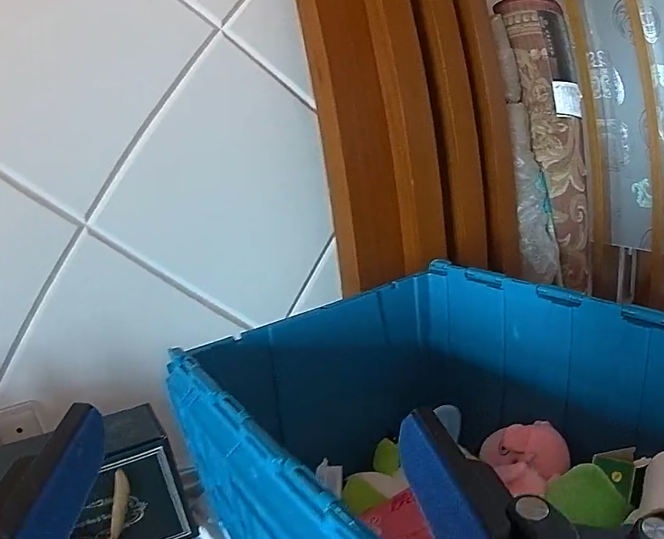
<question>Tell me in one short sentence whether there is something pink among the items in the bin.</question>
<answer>Yes, there is a pink plush-looking item in the bin.</answer>
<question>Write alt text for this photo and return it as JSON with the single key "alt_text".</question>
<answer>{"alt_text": "A robot gripper's view of a blue plastic bin holding colorful soft toys, beside a white tiled wall and a brown wooden frame."}</answer>
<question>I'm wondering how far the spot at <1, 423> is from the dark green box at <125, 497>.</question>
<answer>Roughly 0.302 m</answer>
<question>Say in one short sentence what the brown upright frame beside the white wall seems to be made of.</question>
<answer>The brown frame seems to be made of wood.</answer>
